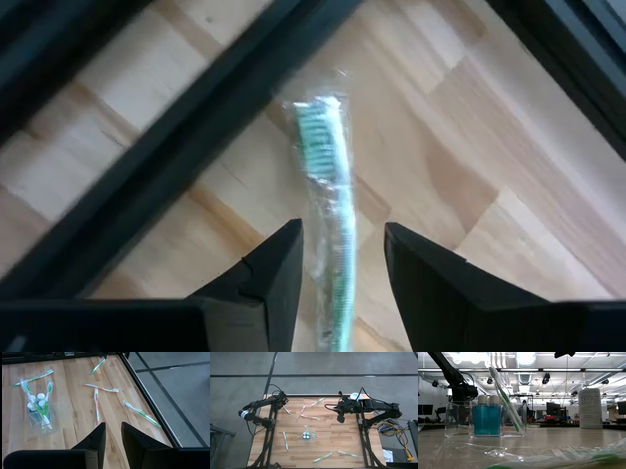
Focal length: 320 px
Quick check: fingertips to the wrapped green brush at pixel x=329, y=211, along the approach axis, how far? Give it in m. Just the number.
0.015
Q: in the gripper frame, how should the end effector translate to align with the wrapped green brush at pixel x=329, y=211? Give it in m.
left: 0.005, up: 0.001
